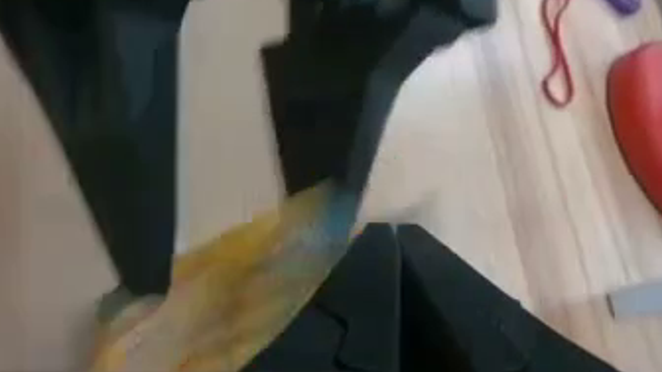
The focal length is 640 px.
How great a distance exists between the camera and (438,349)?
7.4 cm

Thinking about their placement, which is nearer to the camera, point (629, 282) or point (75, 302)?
point (75, 302)

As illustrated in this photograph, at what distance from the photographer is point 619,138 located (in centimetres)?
42.2

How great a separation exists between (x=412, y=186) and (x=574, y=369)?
0.824ft

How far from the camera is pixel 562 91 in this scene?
1.344 feet

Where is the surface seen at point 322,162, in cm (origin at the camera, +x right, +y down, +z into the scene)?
(-0.2, -0.7, 17.5)

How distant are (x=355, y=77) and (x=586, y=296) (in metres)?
0.241

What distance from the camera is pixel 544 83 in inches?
15.79

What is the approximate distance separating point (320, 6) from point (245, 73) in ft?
0.332

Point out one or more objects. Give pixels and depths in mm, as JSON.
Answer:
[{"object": "yellow crayon box", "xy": [241, 272], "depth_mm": 156}]

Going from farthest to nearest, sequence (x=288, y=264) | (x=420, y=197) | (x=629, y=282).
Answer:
(x=629, y=282), (x=420, y=197), (x=288, y=264)

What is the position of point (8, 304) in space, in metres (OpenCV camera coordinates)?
(-0.100, 0.037, 0.203)

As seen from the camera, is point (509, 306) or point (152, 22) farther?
point (152, 22)

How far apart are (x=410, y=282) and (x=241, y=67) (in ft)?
0.692

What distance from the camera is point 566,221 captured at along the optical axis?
0.365m

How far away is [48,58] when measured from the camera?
0.131m

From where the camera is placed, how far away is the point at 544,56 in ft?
1.351

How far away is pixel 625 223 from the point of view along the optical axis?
397 mm
